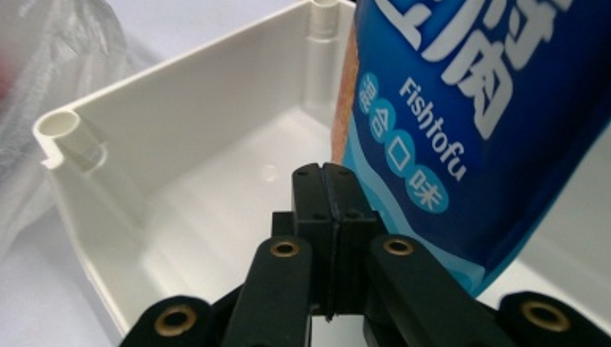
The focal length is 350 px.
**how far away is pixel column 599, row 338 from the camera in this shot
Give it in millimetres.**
approximately 55 millimetres

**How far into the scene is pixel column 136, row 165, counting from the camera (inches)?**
approximately 7.6 inches

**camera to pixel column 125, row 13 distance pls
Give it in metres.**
approximately 0.369 metres

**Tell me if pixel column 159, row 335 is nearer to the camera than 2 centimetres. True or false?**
false

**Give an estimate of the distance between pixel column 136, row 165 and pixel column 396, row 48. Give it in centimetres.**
approximately 15.5 centimetres

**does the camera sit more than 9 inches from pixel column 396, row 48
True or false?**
false

